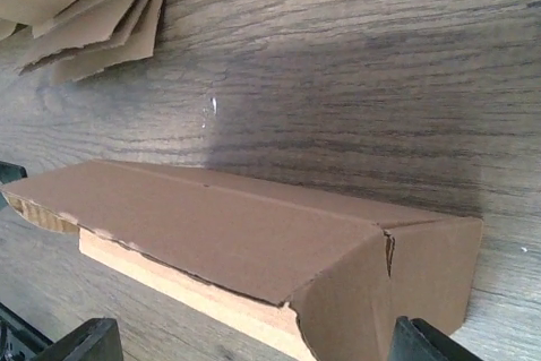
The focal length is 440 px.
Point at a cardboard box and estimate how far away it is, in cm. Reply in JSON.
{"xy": [312, 272], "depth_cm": 10.5}
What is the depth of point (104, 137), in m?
0.407
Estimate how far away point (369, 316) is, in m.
0.120
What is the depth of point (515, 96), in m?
0.185
